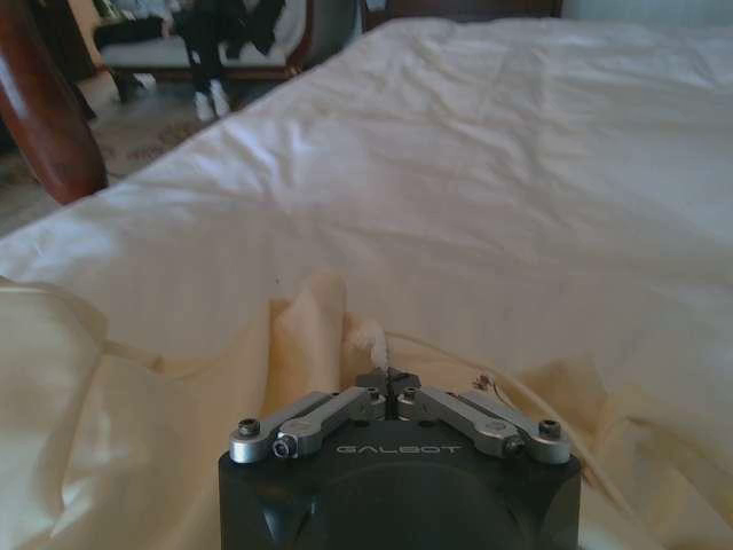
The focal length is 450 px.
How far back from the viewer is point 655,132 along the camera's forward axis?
54.3 cm

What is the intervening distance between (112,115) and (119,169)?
1179mm

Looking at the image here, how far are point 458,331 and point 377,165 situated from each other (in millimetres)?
273

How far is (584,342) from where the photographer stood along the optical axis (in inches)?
11.49

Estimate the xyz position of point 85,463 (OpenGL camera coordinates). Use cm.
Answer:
(-11.1, -7.4, -17.8)

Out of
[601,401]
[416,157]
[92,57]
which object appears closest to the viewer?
[601,401]

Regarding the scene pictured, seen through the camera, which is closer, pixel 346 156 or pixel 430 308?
pixel 430 308

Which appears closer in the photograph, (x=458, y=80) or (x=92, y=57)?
(x=458, y=80)

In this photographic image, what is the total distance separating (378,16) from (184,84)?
1.93 m

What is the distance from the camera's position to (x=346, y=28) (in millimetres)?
3060

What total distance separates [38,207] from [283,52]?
1.66 meters

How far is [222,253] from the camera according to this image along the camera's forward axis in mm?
398

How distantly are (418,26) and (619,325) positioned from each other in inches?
50.19

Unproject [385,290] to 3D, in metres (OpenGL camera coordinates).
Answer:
(0.018, -0.009, -0.344)

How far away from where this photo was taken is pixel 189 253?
0.40m

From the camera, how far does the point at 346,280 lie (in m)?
0.36

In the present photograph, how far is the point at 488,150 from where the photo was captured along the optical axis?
53.1 cm

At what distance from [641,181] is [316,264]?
349 mm

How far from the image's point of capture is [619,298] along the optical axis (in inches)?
12.79

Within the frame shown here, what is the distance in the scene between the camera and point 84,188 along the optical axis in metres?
0.68

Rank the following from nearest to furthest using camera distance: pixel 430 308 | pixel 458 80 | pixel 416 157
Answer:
1. pixel 430 308
2. pixel 416 157
3. pixel 458 80

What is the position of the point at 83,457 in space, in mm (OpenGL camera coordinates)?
(-113, -73, -180)

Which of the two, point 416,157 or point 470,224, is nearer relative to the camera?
point 470,224
